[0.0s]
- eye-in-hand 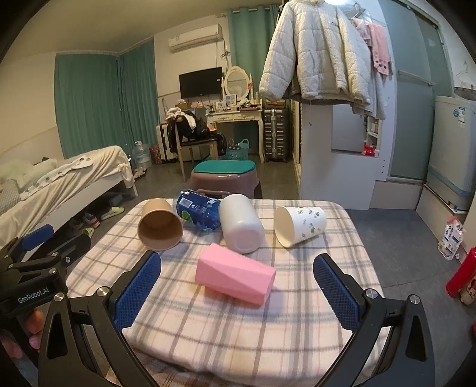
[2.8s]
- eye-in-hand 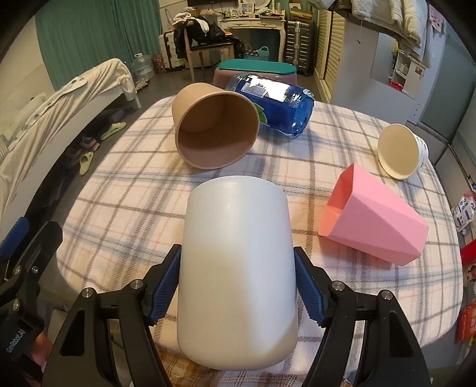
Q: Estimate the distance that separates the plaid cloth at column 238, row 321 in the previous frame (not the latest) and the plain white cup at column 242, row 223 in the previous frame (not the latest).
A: About 15.1cm.
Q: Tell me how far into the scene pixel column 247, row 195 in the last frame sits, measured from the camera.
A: About 9.5cm.
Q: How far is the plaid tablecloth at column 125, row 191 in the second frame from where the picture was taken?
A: About 19.4cm.
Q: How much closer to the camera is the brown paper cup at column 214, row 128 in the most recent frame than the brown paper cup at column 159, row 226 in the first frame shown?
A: 15.4cm.
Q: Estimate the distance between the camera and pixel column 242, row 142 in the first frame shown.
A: About 216.3cm.
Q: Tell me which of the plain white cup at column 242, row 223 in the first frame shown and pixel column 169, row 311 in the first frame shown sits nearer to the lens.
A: Pixel column 169, row 311 in the first frame shown.
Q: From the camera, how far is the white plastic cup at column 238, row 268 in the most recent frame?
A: About 8.0cm.
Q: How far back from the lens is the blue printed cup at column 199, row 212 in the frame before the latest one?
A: About 34.6cm.
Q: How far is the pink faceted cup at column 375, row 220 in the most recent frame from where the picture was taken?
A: About 10.0cm.
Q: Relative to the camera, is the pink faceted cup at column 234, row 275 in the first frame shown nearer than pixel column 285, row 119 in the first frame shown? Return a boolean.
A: True
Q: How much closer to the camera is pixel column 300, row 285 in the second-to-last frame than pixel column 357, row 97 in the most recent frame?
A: 59.6cm.
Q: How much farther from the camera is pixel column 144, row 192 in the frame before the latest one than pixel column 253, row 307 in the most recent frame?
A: 179.6cm.
